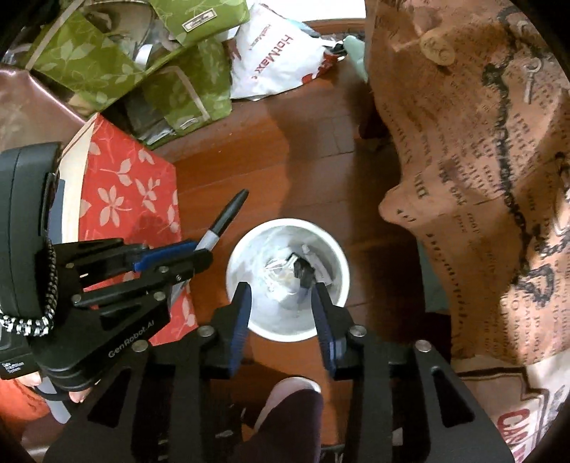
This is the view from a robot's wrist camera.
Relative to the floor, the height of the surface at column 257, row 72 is four inches.
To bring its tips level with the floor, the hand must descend fourteen inches.
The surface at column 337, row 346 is seventeen inches above the floor.
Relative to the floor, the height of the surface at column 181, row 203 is zero inches.
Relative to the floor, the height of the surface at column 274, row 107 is zero inches.
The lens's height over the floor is twenty inches.
